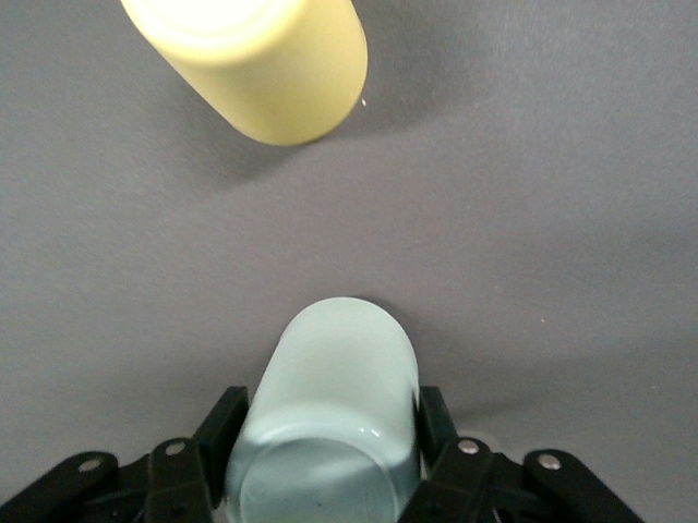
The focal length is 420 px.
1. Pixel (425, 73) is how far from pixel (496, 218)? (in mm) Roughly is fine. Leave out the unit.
73
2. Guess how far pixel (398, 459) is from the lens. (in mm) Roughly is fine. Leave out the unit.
117
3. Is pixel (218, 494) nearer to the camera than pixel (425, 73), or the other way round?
pixel (218, 494)
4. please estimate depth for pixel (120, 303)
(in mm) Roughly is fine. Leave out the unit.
210
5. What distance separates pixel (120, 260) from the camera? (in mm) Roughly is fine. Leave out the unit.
207
